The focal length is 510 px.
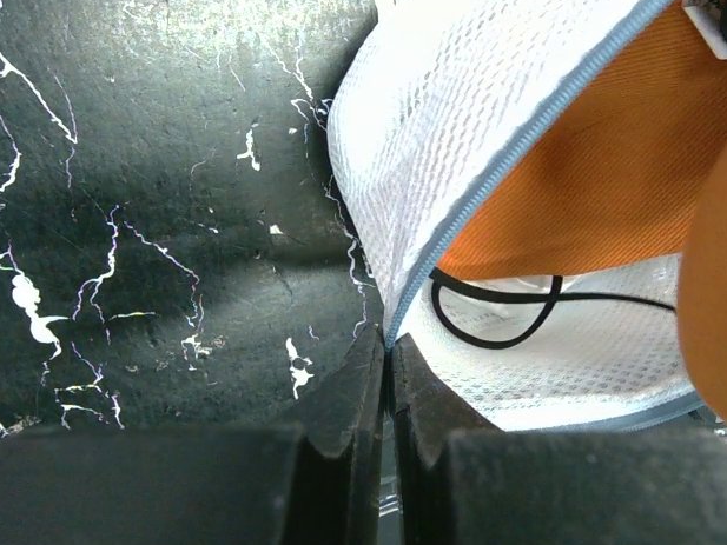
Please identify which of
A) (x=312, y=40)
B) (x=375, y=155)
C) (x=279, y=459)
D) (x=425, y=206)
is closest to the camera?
(x=279, y=459)

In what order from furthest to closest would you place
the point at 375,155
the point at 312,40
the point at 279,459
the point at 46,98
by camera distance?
1. the point at 312,40
2. the point at 46,98
3. the point at 375,155
4. the point at 279,459

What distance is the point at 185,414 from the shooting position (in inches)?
9.26

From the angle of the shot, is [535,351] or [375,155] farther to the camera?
[535,351]

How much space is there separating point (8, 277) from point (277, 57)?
132mm

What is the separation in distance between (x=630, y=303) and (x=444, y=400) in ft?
0.502

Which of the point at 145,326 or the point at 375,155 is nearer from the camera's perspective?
the point at 375,155

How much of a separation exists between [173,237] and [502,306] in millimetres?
147

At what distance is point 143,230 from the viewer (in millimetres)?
208

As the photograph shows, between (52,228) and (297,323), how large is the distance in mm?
105

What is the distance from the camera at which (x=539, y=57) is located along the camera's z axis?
4.55 inches

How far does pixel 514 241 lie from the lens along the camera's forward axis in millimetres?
208

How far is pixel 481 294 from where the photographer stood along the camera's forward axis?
22.7 cm

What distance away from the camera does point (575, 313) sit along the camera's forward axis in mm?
217

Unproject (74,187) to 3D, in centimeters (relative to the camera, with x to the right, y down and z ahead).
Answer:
(-10.7, -3.2, 19.6)

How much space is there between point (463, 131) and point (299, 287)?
0.436 ft

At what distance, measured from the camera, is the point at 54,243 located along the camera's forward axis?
0.652 ft

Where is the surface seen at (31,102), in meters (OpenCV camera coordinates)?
(-0.116, -0.059, 0.185)

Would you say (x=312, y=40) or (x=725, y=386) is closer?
(x=725, y=386)

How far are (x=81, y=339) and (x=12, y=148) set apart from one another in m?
0.076

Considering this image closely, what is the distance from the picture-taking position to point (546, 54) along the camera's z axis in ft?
0.375

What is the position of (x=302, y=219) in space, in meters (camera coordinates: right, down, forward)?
(-0.027, -0.024, 0.230)

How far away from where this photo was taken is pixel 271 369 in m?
0.244
